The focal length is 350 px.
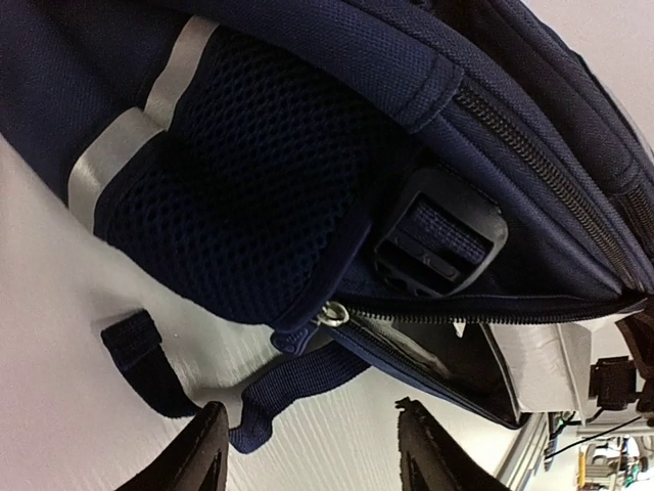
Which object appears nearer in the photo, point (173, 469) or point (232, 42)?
point (173, 469)

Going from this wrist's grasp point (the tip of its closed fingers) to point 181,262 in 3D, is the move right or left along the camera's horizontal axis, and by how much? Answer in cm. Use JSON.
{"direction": "left", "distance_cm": 3.7}

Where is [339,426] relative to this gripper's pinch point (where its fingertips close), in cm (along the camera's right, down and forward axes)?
(1.2, 5.4, 8.4)

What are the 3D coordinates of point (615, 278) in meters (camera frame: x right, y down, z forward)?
(0.103, 0.014, 0.089)

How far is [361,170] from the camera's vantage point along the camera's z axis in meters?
0.093

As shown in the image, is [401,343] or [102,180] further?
[401,343]

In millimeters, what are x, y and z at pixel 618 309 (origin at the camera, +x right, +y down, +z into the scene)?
(109, 26, 92)

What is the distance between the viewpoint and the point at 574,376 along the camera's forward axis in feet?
0.412

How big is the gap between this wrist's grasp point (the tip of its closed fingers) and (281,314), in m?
0.032

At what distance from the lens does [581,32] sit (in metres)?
0.453

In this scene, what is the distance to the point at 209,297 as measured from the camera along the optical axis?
0.307 feet

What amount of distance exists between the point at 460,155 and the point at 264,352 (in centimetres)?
12.4

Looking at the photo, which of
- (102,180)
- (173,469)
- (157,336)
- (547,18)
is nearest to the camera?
(173,469)

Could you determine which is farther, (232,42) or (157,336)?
(157,336)

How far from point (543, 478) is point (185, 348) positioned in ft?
1.927

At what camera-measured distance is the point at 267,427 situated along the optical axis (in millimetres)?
143

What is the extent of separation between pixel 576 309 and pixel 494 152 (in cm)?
6.7

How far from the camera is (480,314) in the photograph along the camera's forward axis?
0.102 m

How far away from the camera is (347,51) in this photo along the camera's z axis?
0.238 feet

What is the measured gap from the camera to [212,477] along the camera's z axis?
7.5cm

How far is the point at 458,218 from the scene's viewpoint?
0.286ft

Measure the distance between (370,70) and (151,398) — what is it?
0.439 feet

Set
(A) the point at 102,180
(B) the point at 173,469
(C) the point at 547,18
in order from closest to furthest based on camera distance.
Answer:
(B) the point at 173,469
(A) the point at 102,180
(C) the point at 547,18

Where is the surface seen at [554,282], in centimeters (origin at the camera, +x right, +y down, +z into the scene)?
(7.9, 1.5, 9.7)

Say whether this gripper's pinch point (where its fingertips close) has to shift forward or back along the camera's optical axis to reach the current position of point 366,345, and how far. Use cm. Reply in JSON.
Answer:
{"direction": "forward", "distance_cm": 3.8}

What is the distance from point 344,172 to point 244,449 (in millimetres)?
126

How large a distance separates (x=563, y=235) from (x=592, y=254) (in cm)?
1.6
